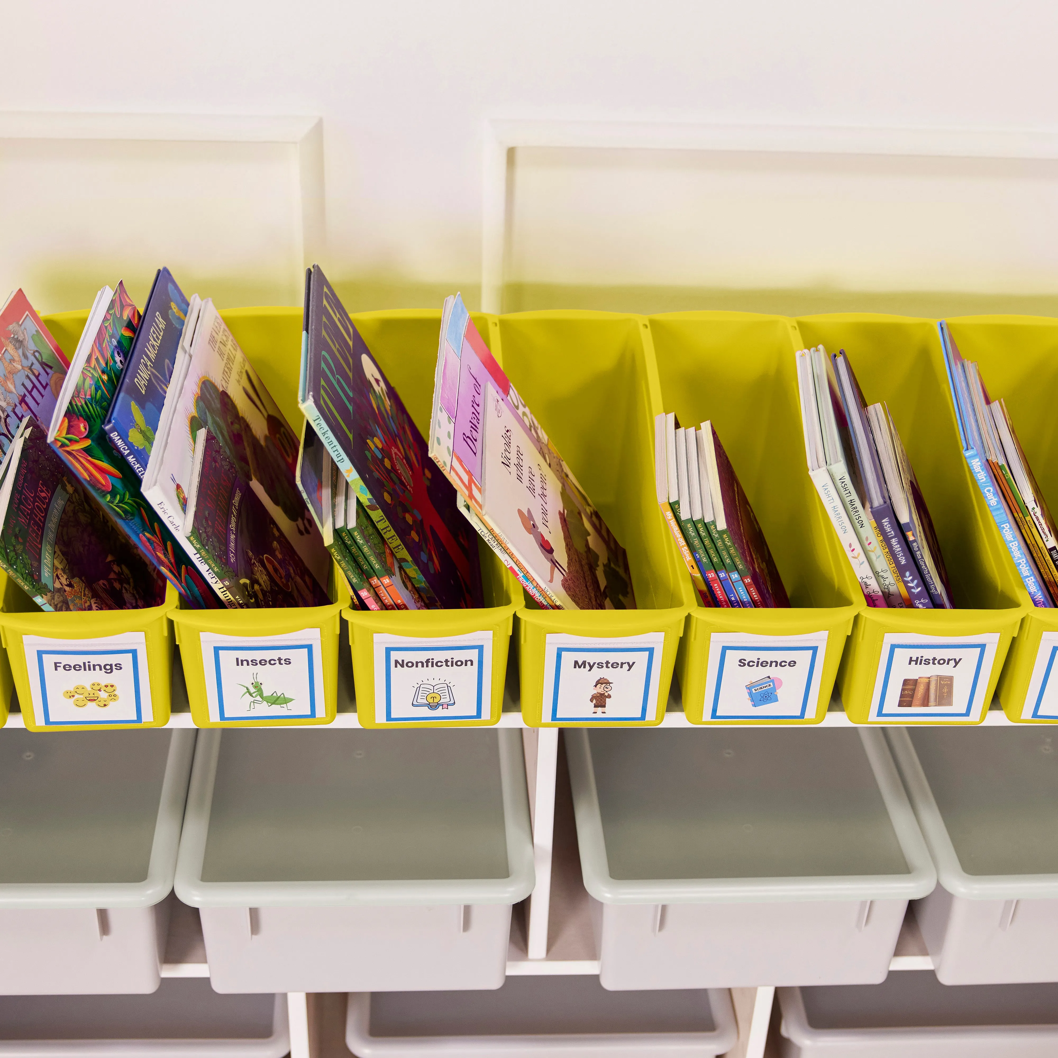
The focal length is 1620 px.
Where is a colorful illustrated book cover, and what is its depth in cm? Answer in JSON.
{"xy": [384, 455], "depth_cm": 114.9}
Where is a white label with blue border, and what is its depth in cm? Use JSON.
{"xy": [932, 678], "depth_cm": 113.0}
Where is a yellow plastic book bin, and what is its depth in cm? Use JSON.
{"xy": [446, 628], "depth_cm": 108.3}
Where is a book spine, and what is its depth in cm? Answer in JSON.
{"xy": [1007, 529], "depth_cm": 112.4}
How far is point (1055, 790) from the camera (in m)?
1.348
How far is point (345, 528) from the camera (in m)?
1.071
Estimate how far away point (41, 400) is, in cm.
113.7
